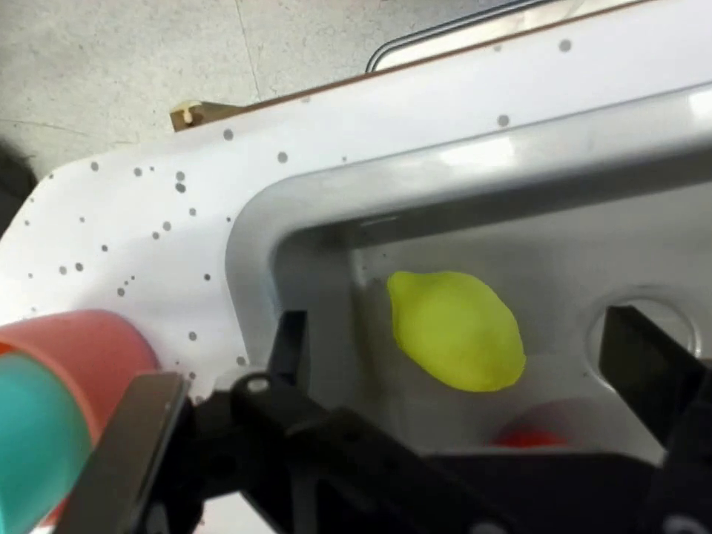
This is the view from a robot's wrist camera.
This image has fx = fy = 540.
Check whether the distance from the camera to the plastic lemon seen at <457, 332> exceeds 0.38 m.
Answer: No.
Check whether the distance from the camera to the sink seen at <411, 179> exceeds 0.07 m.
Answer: Yes.
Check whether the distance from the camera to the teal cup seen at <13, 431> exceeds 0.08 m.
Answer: Yes.
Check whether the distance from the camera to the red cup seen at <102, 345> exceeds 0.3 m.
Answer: No.
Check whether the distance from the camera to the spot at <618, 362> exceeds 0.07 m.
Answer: Yes.
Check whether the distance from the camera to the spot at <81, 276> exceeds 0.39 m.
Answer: No.
